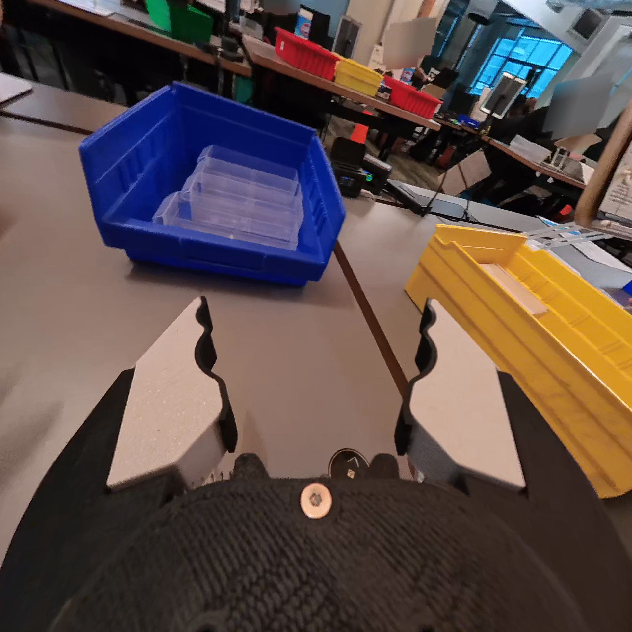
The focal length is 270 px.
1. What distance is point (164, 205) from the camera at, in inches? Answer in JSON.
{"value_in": 11.2}
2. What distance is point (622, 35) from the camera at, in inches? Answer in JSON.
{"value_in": 192.9}
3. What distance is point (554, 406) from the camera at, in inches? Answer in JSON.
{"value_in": 9.4}
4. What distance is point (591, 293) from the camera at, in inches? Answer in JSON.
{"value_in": 14.0}
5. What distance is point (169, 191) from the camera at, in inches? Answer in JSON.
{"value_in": 14.4}
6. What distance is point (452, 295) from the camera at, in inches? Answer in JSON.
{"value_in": 12.8}
